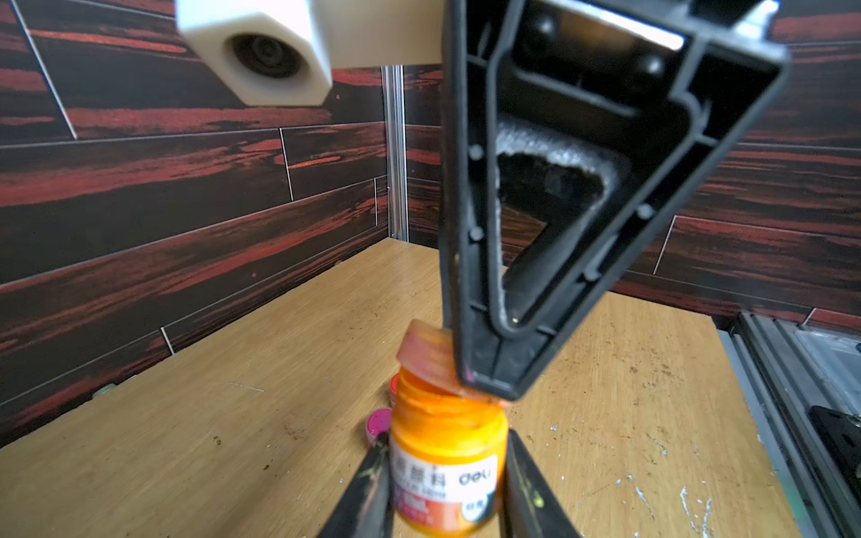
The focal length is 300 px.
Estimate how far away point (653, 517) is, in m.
0.261
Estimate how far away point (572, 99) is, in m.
0.063
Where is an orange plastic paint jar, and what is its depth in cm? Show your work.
Location: (450, 432)
Opposite edges: (390, 449), (504, 461)
Span in the image = √((504 - 390)² + (461 - 449)²) = 115 px
Real span ≈ 2.8 cm
Distance from the camera = focal length × real span / span in the image = 300 × 2.8 / 115 = 7.3 cm
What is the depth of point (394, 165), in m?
0.723
